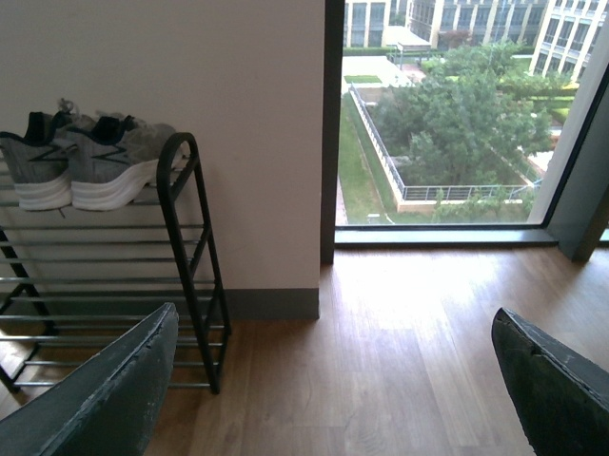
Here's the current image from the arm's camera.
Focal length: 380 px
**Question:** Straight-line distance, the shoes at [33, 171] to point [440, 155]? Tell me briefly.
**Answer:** Approximately 1.06 m.

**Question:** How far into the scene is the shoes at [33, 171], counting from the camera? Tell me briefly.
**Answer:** Estimated at 0.53 m.

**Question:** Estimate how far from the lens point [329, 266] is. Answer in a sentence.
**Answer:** The camera is 1.24 m from point [329, 266].

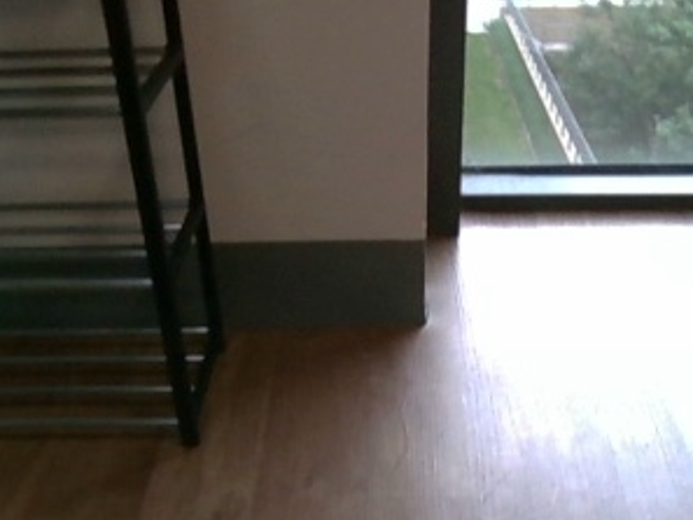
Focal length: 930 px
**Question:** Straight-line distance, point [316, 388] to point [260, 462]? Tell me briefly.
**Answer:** Approximately 0.14 m.

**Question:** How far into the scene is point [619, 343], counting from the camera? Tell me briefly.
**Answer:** Estimated at 1.06 m.

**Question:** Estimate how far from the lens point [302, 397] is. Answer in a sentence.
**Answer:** The camera is 0.99 m from point [302, 397].

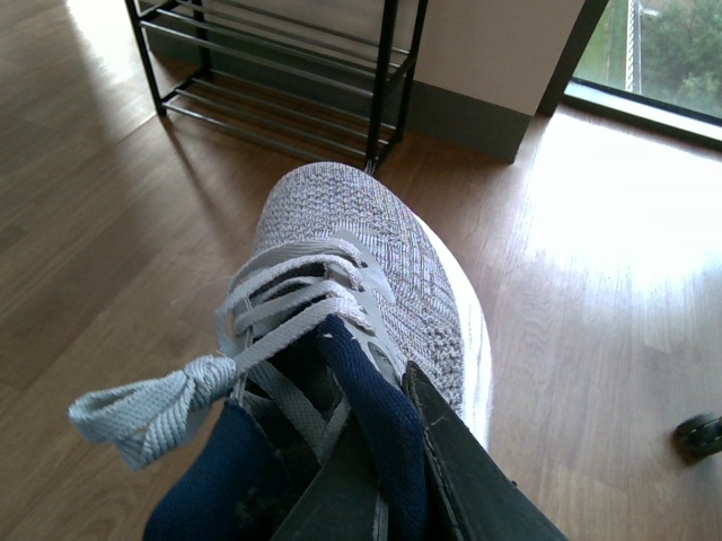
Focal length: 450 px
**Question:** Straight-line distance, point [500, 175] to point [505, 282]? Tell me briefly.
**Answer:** Approximately 0.32 m.

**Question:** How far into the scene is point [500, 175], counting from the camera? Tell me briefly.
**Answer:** Estimated at 0.98 m.

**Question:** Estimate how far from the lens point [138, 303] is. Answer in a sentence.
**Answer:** The camera is 0.68 m from point [138, 303].

